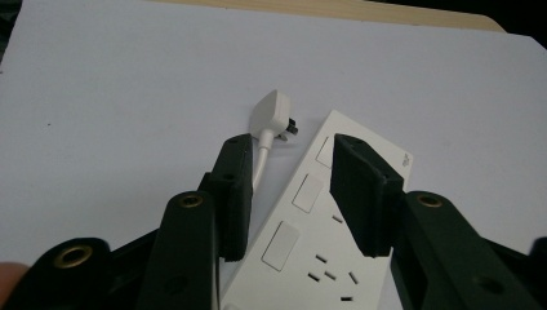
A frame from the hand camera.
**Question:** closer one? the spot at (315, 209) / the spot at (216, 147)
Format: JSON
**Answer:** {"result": "spot at (315, 209)"}

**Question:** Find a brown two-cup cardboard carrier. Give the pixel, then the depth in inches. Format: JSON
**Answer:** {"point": null, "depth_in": null}

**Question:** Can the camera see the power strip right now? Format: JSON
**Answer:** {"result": true}

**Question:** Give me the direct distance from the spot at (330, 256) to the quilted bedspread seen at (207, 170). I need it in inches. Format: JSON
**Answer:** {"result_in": null}

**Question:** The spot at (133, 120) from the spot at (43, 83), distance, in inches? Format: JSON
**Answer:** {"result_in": 3.1}

